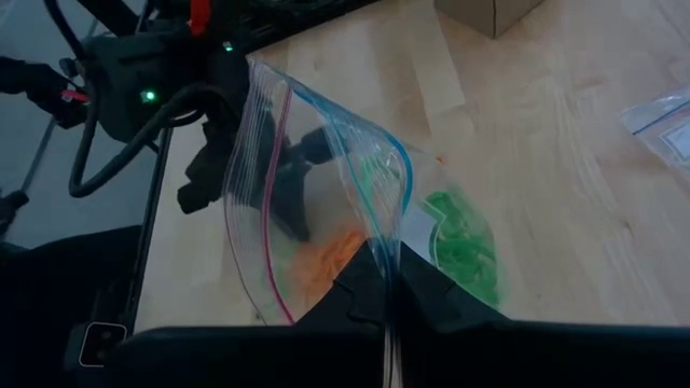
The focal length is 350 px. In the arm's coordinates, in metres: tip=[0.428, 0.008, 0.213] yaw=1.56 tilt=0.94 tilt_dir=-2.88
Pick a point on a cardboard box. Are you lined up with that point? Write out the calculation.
Cardboard box: at (490, 15)
Spot straight below the gripper: (451, 344)
Gap right in the picture ≈ 0.092 m
Gap up in the picture ≈ 0.319 m
Picture right, in the arm's axes = (cos(yaw), sin(yaw)) = (cos(1.56), sin(1.56)) = (0.011, 1.000)
Picture up, in the arm's axes = (-sin(yaw), cos(yaw)) = (-1.000, 0.011)
Move = gap right × picture right + gap up × picture up = 0.092 × (0.011, 1.000) + 0.319 × (-1.000, 0.011) = (-0.318, 0.096) m
Goal = tip + move = (0.428, 0.008) + (-0.318, 0.096) = (0.110, 0.104) m
Distance to move = √((-0.318)² + 0.096²) = 0.332 m
Lined up (within 0.02 m)? 0.332 ≥ 0.02, so no
